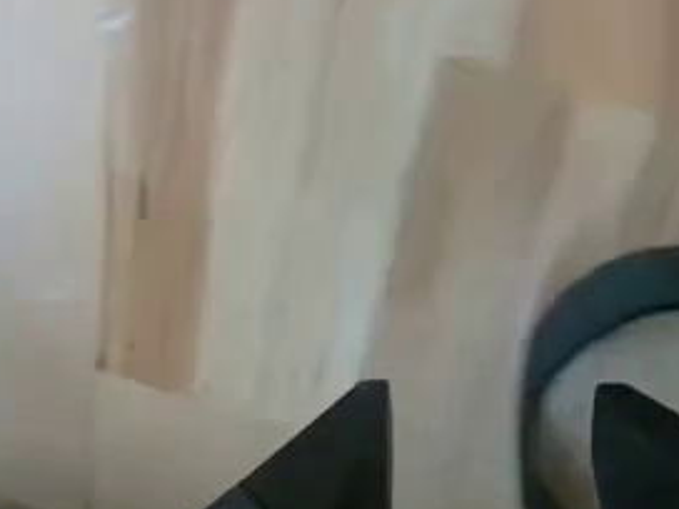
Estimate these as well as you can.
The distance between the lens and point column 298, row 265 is 123 mm.
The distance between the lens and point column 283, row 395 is 136 mm.
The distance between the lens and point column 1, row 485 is 167 mm.
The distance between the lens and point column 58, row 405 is 151 mm.
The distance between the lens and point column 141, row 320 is 136 mm.
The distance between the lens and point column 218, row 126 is 115 mm.
